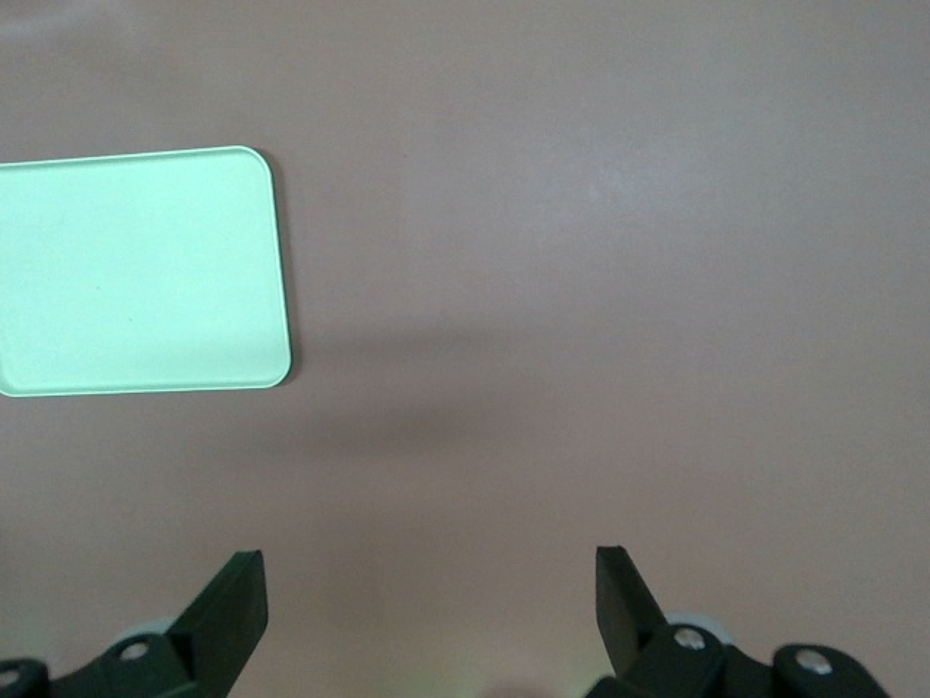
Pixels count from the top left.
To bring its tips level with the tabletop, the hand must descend 46.4 centimeters.
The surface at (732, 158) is 0.0 centimeters above the tabletop.
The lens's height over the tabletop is 61.3 centimeters.
